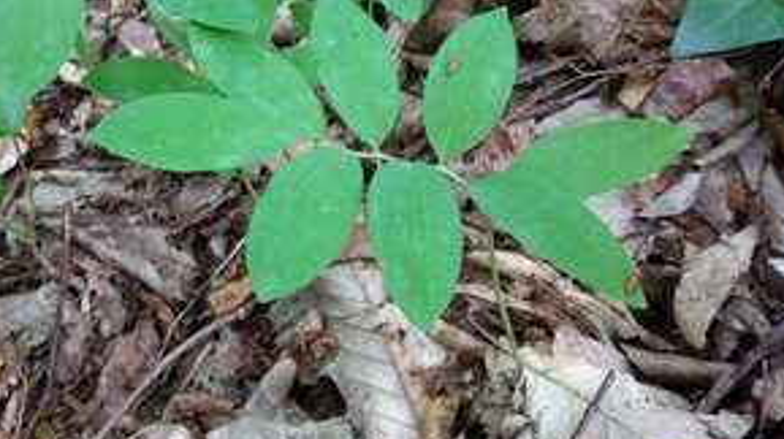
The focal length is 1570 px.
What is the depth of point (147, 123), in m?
0.38
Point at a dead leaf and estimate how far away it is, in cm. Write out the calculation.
Location: (712, 283)
Opposite edges: (682, 334), (747, 228)
Apparent size = sqrt((747 - 682)^2 + (334 - 228)^2) = 124 px
Actual size ≈ 3.6 cm
Distance from the camera = focal length * actual size / apparent size = 1570 * 3.6 / 124 = 45.6 cm
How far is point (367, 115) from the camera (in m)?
0.38
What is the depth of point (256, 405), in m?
0.46
